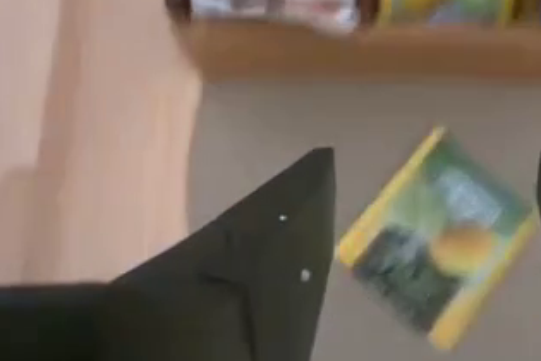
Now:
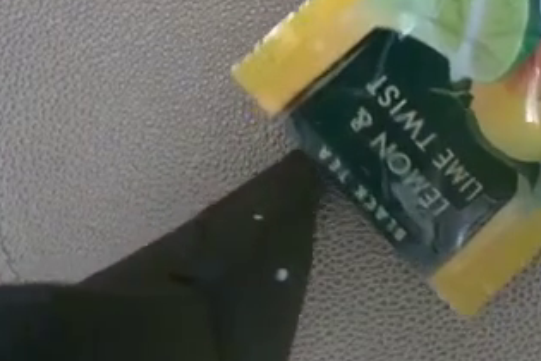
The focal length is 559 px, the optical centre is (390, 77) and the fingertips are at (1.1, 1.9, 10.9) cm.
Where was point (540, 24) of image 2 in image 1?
[448, 214]
